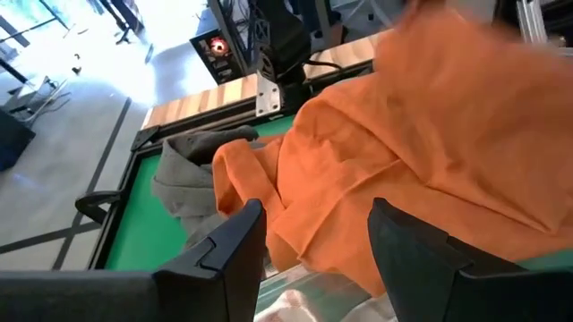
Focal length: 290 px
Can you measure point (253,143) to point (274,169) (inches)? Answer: My estimate is 2.9 in.
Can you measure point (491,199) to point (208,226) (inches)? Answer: My estimate is 12.1 in.
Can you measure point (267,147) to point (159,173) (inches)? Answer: My estimate is 6.0 in.
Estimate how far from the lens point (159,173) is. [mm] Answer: I'd say 383 mm.
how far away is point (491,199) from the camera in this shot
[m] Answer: The camera is 0.169 m from point (491,199).
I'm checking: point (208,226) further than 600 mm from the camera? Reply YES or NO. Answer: NO.
